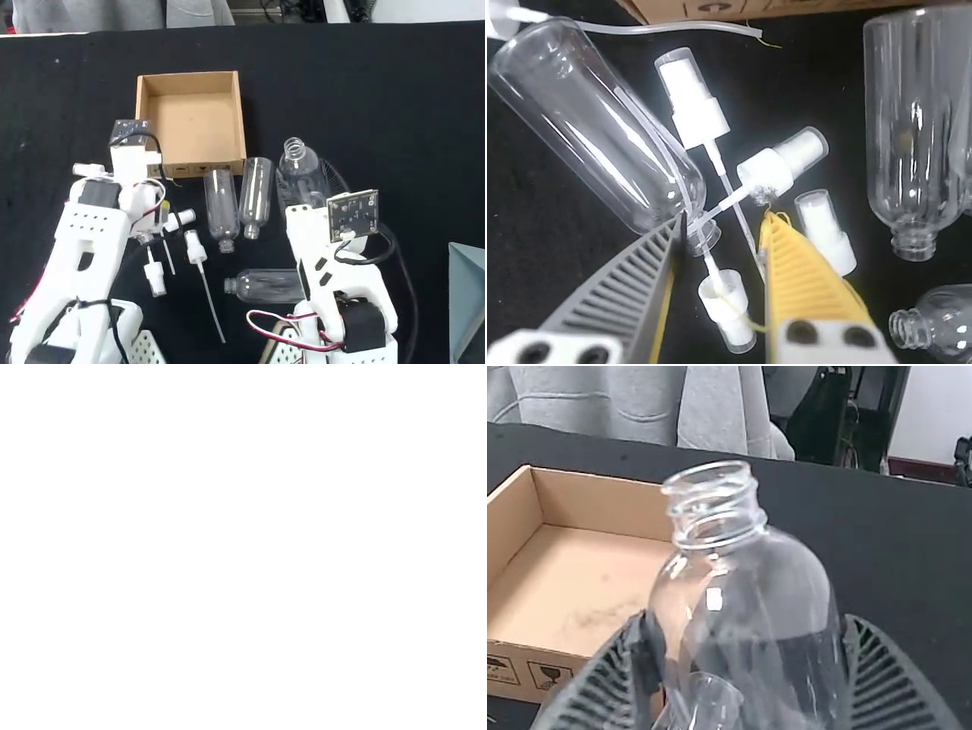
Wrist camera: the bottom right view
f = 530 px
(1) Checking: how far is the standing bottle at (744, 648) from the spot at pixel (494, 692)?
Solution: 0.232 m
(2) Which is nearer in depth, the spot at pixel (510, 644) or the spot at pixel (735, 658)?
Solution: the spot at pixel (735, 658)
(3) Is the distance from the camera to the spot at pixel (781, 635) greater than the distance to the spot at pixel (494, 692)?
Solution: no
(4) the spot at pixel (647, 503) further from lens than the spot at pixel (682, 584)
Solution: yes
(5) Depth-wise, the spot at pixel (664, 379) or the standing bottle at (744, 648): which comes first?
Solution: the standing bottle at (744, 648)
